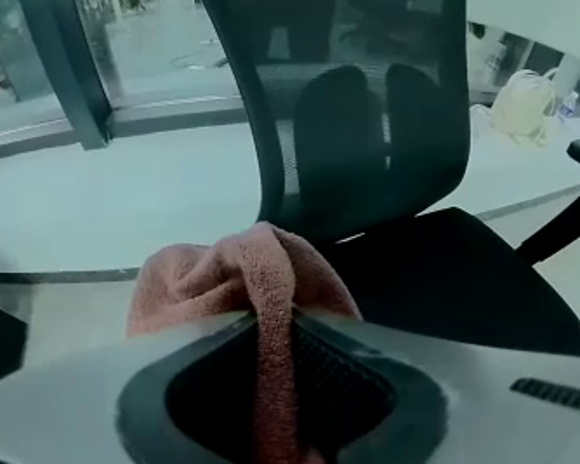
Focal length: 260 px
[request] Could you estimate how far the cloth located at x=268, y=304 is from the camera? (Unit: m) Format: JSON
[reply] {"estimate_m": 0.104}
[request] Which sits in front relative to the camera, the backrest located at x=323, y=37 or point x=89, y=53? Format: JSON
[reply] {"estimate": "backrest located at x=323, y=37"}
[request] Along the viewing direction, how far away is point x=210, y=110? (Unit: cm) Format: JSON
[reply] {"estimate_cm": 67.7}
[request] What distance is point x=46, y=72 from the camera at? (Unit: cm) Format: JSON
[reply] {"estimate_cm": 41.4}
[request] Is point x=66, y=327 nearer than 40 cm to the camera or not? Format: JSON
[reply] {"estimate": false}
